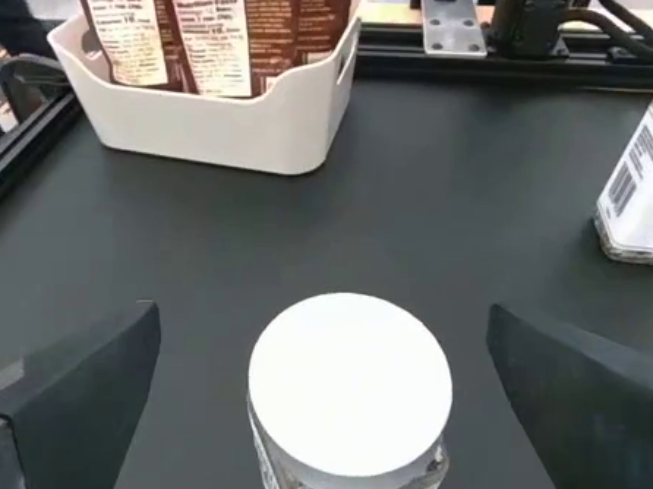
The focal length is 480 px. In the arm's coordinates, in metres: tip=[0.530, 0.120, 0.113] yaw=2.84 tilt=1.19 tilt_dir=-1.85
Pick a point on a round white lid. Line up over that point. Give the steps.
Round white lid: pixel (350, 382)
Spot straight below the gripper: (324, 336)
Error right in the picture ≈ 0.005 m
Error up in the picture ≈ -0.011 m
Picture right, in the arm's axes = (cos(yaw), sin(yaw)) = (cos(2.84), sin(2.84)) = (-0.955, 0.297)
Picture up, in the arm's axes = (-sin(yaw), cos(yaw)) = (-0.297, -0.955)
Move = error right × picture right + error up × picture up = 0.005 × (-0.955, 0.297) + (-0.011) × (-0.297, -0.955) = (-0.002, 0.012) m
New position = tip + move = (0.530, 0.120) + (-0.002, 0.012) = (0.528, 0.132) m
Distance to move = √((-0.002)² + 0.012²) = 0.012 m
Lined up already (within 0.02 m)? 0.012 < 0.02, so yes
